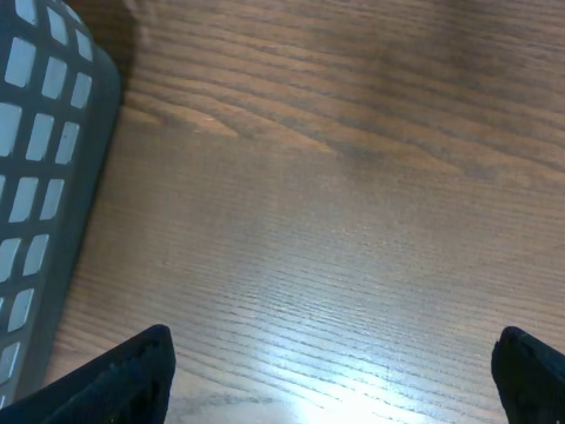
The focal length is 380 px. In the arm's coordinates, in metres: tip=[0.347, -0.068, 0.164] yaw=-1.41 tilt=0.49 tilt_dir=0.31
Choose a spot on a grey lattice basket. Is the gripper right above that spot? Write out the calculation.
Grey lattice basket: pixel (34, 74)
Where the gripper would land: (349, 267)
Offset right in the picture ≈ -0.163 m
Offset up in the picture ≈ 0.107 m
Picture right, in the arm's axes = (cos(yaw), sin(yaw)) = (cos(-1.41), sin(-1.41)) = (0.160, -0.987)
Picture up, in the arm's axes = (-sin(yaw), cos(yaw)) = (0.987, 0.160)
Move = offset right × picture right + offset up × picture up = -0.163 × (0.160, -0.987) + 0.107 × (0.987, 0.160) = (0.080, 0.178) m
Target = tip + move = (0.347, -0.068) + (0.080, 0.178) = (0.427, 0.110) m
Distance to move = √(0.080² + 0.178²) = 0.195 m
Lined up (within 0.02 m)? 0.195 ≥ 0.02, so no
